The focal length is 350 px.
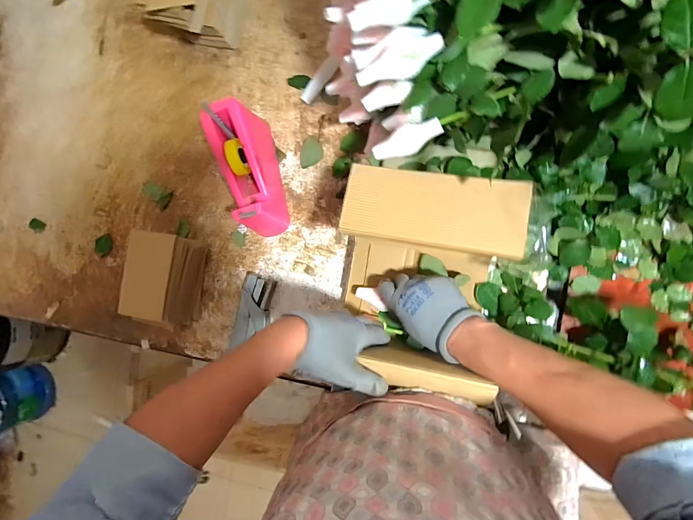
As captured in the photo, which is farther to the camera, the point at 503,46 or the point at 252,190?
the point at 252,190

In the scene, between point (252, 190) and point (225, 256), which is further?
point (225, 256)

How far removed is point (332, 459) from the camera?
328mm

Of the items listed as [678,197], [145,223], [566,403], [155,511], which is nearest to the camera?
[155,511]

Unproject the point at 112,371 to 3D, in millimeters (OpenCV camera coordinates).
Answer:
(-1104, 525, 1654)

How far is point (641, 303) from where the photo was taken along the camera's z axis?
0.52 m

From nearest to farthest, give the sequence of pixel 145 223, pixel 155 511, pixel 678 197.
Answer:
pixel 155 511, pixel 678 197, pixel 145 223

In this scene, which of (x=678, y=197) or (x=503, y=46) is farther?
(x=678, y=197)

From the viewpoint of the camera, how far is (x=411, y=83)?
0.38m

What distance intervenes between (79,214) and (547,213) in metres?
0.82

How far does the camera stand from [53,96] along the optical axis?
675mm

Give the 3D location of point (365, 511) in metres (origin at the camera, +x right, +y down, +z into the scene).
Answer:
(0.013, 0.174, 0.241)

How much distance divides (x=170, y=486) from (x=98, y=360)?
1.62 metres

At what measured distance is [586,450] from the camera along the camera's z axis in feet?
1.01

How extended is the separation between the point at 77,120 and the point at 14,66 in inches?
7.59

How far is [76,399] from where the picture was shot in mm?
1544

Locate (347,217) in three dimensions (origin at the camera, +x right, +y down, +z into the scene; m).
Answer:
(0.001, -0.050, 0.417)

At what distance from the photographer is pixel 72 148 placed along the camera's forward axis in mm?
661

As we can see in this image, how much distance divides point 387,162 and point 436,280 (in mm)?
215

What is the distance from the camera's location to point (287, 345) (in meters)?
0.35

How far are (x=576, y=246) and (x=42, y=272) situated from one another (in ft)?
3.01

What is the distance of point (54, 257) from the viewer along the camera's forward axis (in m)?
0.66

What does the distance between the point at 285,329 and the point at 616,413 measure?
300 millimetres
